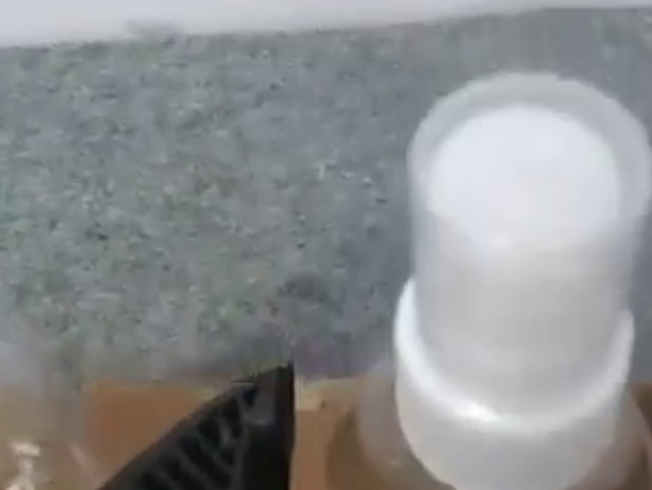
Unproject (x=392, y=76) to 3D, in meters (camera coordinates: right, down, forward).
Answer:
(0.022, -0.055, 0.308)

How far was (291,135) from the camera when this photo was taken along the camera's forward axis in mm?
299

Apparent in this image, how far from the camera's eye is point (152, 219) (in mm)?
287

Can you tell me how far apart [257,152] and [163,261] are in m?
0.05

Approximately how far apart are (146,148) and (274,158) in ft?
0.13

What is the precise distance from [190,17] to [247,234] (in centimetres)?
9.4

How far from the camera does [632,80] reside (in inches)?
11.67

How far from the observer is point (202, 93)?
312 millimetres

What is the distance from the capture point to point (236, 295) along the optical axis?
0.27 meters

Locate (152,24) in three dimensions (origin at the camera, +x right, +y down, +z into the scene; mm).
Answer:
(-60, -77, 333)

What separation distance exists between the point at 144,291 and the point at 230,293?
0.080 ft

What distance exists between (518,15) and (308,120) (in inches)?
3.31

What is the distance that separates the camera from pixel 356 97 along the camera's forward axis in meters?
0.30

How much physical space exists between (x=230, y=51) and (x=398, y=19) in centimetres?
6.0

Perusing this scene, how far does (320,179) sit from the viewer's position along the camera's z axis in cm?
28.9

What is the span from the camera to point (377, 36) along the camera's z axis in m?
0.32

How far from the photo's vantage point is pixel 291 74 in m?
0.31

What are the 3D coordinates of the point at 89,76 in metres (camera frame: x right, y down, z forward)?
(-0.078, -0.056, 0.321)
